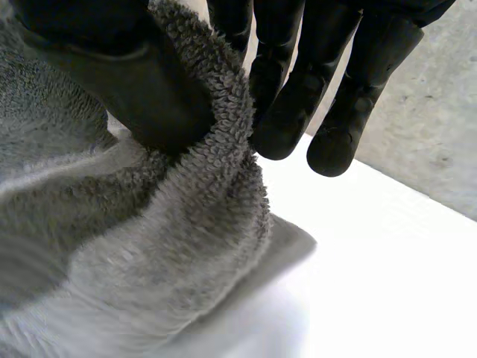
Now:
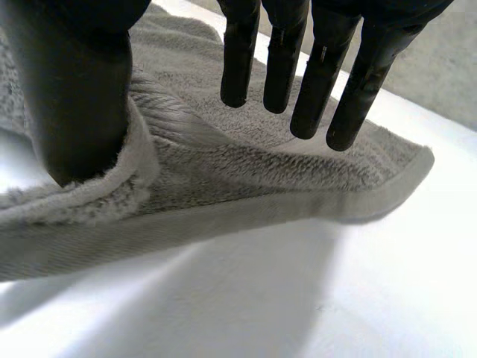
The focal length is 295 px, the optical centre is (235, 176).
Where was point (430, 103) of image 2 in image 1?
[475, 214]
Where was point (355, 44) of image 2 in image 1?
[393, 150]
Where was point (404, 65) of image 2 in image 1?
[445, 175]
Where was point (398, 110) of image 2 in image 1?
[441, 226]
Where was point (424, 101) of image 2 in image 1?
[468, 211]
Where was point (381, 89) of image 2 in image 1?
[422, 195]
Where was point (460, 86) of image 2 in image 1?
out of view
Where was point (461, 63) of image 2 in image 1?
out of view
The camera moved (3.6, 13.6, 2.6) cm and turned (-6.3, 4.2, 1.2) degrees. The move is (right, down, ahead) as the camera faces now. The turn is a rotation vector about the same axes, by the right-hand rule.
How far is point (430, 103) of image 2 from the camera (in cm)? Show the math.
In image 1: (475, 214)
Lens distortion: small
Corrected for the turn = (475, 214) rotated by (6.3, -4.2, -1.2) degrees = (440, 176)
Disparity in y = 176 - 103 = 73 px
Pixels from centre = 176 - 176 = 0 px
Depth = (focal length · move down - pixels from centre · move ahead) / disparity = (295 · 13.6 - 0 · 2.6) / 73 = (4012 - 0) / 73 = 4012 / 73 = 55.0 cm
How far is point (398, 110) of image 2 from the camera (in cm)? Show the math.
In image 1: (441, 226)
Lens distortion: small
Corrected for the turn = (441, 226) rotated by (6.3, -4.2, -1.2) degrees = (409, 188)
Disparity in y = 188 - 110 = 78 px
Pixels from centre = 188 - 176 = 12 px
Depth = (focal length · move down - pixels from centre · move ahead) / disparity = (295 · 13.6 - 12 · 2.6) / 78 = (4012 - 31.2) / 78 = 3980.8 / 78 = 51.0 cm
